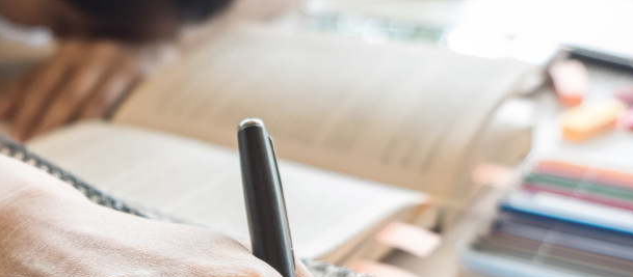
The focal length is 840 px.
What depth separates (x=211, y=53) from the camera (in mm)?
727

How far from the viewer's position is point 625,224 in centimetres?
48

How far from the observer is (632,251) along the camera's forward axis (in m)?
0.46

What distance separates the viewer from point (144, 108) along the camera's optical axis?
2.13ft

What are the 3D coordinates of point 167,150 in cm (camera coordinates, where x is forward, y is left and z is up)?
(56, 10, -1)

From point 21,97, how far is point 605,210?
47 centimetres

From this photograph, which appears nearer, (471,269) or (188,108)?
(471,269)

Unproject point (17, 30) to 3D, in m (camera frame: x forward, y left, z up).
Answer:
(1.04, 0.38, 0.14)

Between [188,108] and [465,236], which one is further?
[188,108]

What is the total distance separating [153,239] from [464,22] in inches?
30.8

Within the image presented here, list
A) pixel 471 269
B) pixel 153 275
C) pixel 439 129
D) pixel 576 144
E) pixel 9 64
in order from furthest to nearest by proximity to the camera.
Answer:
1. pixel 9 64
2. pixel 576 144
3. pixel 439 129
4. pixel 471 269
5. pixel 153 275

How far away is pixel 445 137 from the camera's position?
566 mm

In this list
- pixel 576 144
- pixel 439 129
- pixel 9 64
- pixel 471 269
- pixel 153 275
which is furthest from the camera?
pixel 9 64

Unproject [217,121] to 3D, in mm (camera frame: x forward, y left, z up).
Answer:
(616, 73, 12)

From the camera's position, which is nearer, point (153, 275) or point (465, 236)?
point (153, 275)

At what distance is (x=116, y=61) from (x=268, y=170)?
0.46 metres

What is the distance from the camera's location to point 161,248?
30cm

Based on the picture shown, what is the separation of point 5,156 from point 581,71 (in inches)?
24.2

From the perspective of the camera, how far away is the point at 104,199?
38 centimetres

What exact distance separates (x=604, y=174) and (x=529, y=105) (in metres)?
0.16

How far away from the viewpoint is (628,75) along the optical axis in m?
0.84

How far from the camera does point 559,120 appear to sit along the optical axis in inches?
28.9

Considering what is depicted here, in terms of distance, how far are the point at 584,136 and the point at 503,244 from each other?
254 mm
